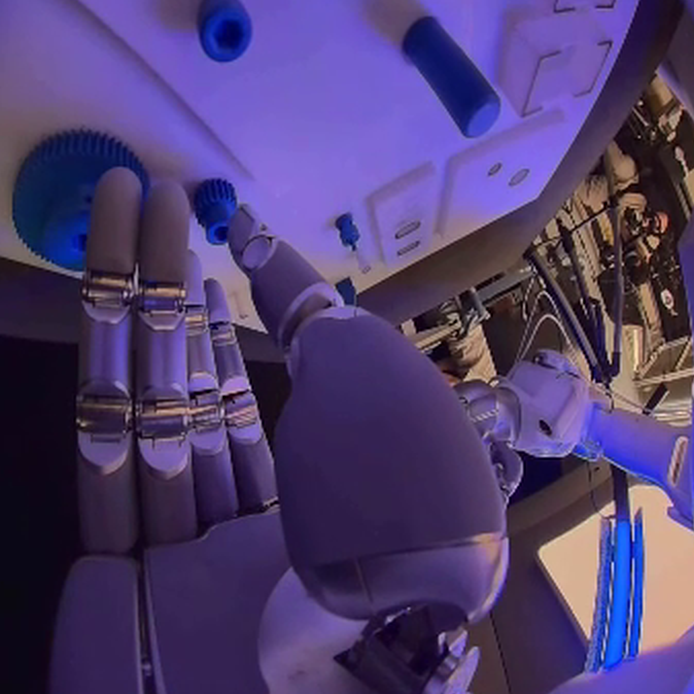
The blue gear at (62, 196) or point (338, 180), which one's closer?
The blue gear at (62, 196).
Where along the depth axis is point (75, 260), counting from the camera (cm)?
About 7.5 centimeters.
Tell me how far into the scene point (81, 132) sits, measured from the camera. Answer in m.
About 0.054 meters.
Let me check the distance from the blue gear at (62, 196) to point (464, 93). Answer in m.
About 0.138 meters.
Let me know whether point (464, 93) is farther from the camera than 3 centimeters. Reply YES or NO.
YES.
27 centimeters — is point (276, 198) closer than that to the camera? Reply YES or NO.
YES.
